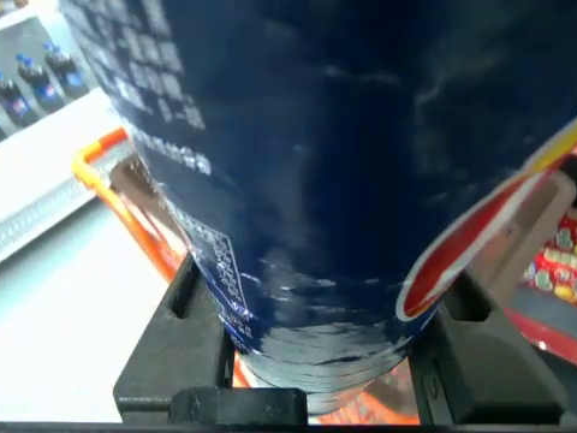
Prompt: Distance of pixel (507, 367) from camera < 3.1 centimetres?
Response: No.

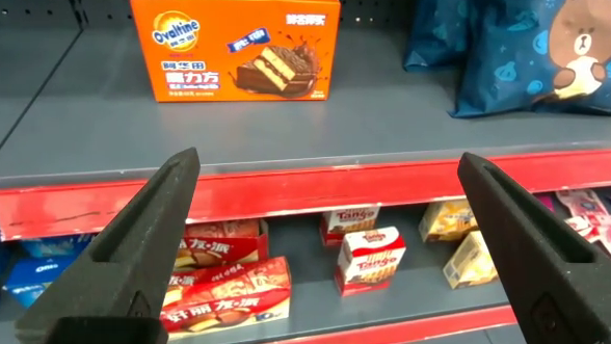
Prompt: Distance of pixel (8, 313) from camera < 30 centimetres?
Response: No.

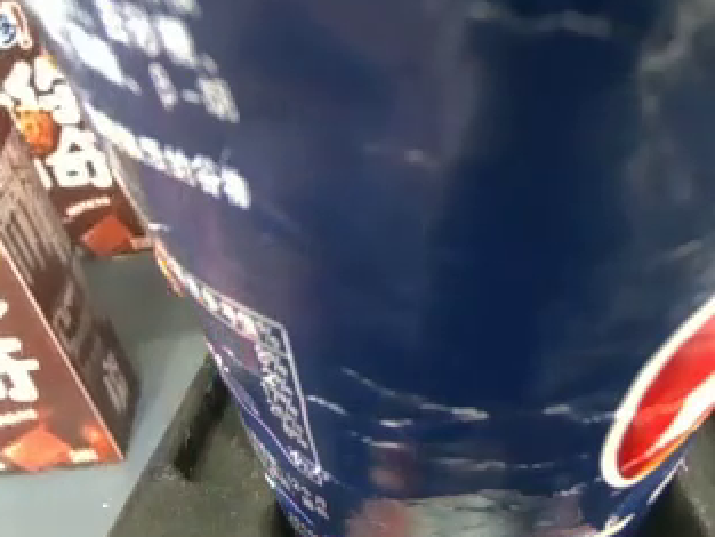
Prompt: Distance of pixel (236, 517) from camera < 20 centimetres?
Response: Yes.

